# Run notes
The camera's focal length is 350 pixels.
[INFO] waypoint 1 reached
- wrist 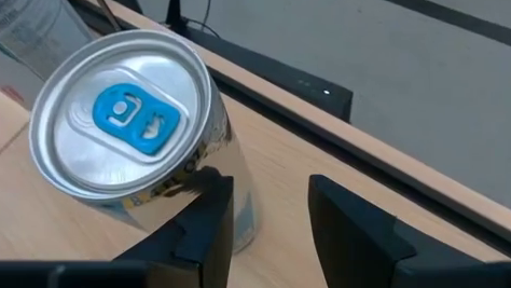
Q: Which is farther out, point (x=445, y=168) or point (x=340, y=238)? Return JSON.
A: {"estimate": "point (x=445, y=168)"}
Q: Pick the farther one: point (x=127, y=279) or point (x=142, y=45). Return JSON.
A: {"estimate": "point (x=142, y=45)"}
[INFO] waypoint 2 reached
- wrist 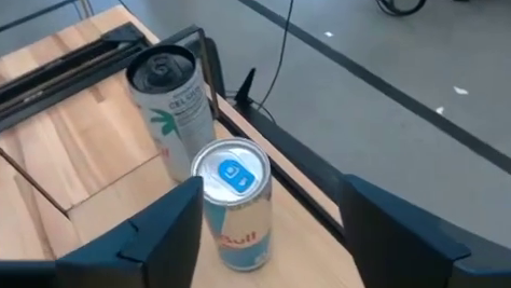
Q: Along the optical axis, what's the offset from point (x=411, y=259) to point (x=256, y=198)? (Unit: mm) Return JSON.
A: {"estimate_mm": 151}
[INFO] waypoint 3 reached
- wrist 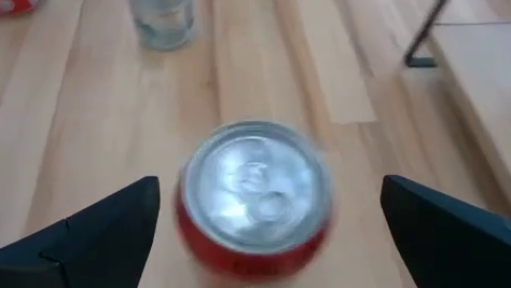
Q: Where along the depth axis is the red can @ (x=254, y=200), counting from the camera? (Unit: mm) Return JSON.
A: {"estimate_mm": 128}
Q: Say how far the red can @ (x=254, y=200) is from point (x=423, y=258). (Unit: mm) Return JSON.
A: {"estimate_mm": 58}
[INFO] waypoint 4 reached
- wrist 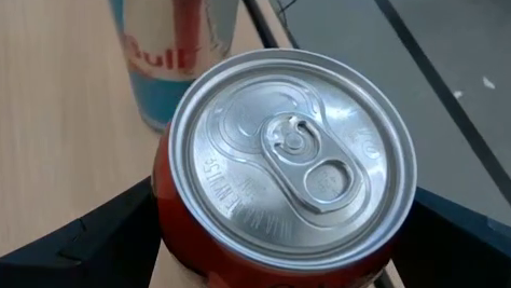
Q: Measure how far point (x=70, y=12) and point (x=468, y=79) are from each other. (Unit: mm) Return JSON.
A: {"estimate_mm": 1599}
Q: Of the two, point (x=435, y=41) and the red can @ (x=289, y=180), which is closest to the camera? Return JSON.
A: {"estimate": "red can @ (x=289, y=180)"}
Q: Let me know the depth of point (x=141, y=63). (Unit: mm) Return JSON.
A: {"estimate_mm": 146}
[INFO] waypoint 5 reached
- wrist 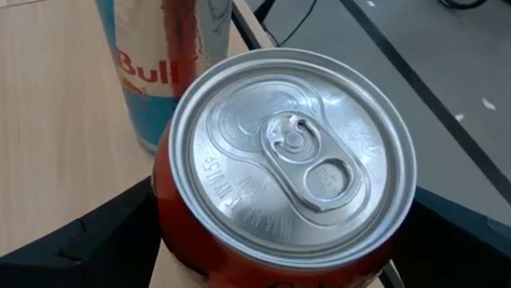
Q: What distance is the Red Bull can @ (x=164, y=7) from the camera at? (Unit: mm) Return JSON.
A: {"estimate_mm": 110}
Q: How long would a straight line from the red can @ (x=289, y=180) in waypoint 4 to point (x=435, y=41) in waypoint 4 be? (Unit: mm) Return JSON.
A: {"estimate_mm": 1707}
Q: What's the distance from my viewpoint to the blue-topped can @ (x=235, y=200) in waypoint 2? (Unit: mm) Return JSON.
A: {"estimate_mm": 218}
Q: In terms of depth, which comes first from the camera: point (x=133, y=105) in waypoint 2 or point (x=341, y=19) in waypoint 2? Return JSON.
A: {"estimate": "point (x=133, y=105) in waypoint 2"}
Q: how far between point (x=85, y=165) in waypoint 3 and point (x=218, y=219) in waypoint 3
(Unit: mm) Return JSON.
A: {"estimate_mm": 181}
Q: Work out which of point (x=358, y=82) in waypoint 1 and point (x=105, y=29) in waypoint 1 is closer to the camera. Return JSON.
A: {"estimate": "point (x=105, y=29) in waypoint 1"}
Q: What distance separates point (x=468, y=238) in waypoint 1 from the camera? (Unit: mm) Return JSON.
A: {"estimate_mm": 197}
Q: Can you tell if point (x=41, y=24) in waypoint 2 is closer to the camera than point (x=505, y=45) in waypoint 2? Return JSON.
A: {"estimate": false}
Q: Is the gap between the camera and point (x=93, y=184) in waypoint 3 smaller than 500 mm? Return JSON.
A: {"estimate": true}
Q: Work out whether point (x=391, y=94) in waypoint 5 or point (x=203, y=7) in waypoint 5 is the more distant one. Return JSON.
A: {"estimate": "point (x=391, y=94) in waypoint 5"}
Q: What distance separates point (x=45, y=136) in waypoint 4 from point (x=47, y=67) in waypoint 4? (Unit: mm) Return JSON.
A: {"estimate_mm": 50}
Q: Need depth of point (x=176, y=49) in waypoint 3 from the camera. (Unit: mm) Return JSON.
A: {"estimate_mm": 331}
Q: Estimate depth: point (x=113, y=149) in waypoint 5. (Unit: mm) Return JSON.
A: {"estimate_mm": 208}
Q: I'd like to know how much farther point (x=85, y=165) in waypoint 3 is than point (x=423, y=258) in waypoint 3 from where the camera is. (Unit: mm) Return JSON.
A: {"estimate_mm": 172}
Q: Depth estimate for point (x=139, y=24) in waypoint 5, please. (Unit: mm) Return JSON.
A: {"estimate_mm": 116}
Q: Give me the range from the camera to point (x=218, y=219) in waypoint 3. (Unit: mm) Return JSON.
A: {"estimate_mm": 124}
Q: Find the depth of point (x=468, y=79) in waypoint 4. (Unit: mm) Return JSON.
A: {"estimate_mm": 1464}
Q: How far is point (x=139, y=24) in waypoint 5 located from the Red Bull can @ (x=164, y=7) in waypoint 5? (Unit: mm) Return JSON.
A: {"estimate_mm": 12}
